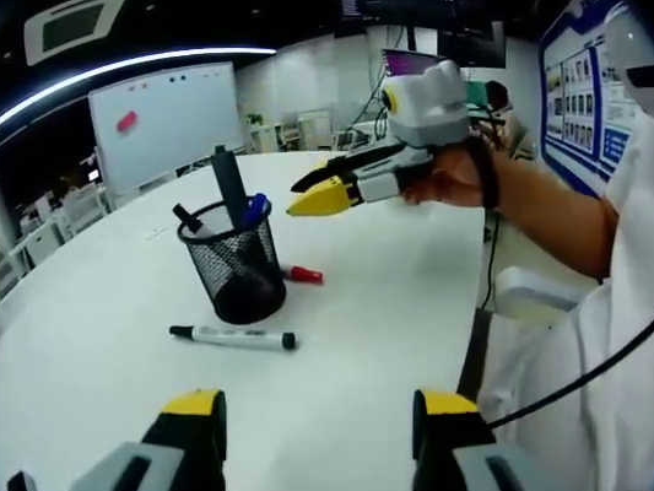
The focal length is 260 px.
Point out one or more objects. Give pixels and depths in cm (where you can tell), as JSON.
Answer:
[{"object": "red-capped marker", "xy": [304, 275], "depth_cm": 27.6}, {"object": "tall dark laser pointer", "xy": [228, 185], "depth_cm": 20.4}, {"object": "white table", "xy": [101, 362]}, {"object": "black-capped whiteboard marker", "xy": [232, 336], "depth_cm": 20.3}, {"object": "black marker", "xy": [188, 221], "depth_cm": 21.1}, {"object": "black mesh pen holder", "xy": [238, 264]}]

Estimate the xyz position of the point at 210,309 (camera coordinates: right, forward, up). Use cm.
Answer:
(-12.6, 25.3, -6.8)

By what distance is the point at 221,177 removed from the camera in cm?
19.9

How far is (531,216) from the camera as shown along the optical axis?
215mm

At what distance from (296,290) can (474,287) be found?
0.625 ft

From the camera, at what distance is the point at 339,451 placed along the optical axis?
12.4 centimetres

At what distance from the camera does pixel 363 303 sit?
0.788 ft

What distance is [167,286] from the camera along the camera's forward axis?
301mm

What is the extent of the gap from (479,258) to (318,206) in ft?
0.677

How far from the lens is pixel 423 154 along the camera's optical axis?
201mm

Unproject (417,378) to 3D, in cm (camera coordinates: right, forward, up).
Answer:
(6.8, 16.4, -9.6)

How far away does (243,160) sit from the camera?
1.097 m

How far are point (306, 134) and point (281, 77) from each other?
1.702 meters

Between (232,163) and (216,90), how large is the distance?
1.469 metres

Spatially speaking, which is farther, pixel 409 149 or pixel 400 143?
pixel 400 143

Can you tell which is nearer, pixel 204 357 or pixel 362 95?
pixel 204 357

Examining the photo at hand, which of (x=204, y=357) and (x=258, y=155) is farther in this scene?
(x=258, y=155)

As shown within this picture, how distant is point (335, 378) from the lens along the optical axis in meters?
0.174
